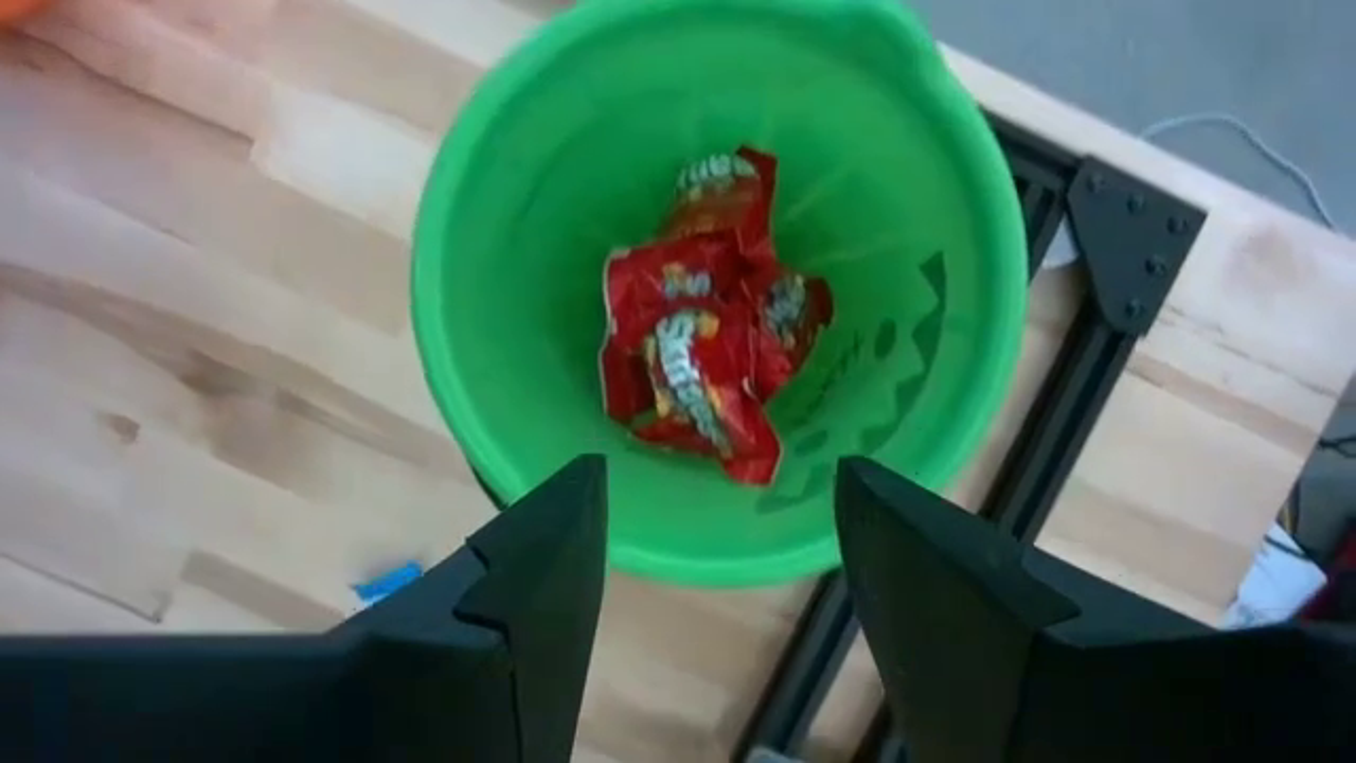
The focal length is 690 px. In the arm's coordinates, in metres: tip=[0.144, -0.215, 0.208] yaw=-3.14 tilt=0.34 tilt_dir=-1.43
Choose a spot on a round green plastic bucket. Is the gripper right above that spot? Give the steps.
Round green plastic bucket: at (477, 276)
Going straight down, the gripper lands at: (723, 422)
Gap right in the image ≈ -0.074 m
Gap up in the image ≈ 0.046 m
Image right, in the arm's axes = (cos(yaw), sin(yaw)) = (cos(-3.14), sin(-3.14)) = (-1.000, -0.002)
Image up, in the arm's axes = (-sin(yaw), cos(yaw)) = (0.002, -1.000)
Move = gap right · image right + gap up · image up = -0.074 · (-1.000, -0.002) + 0.046 · (0.002, -1.000) = (0.074, -0.046) m
Goal = tip + move = (0.144, -0.215) + (0.074, -0.046) = (0.218, -0.261) m
Length of the move = √(0.074² + (-0.046)²) = 0.087 m
Lined up (within 0.02 m)? 0.087 ≥ 0.02, so no
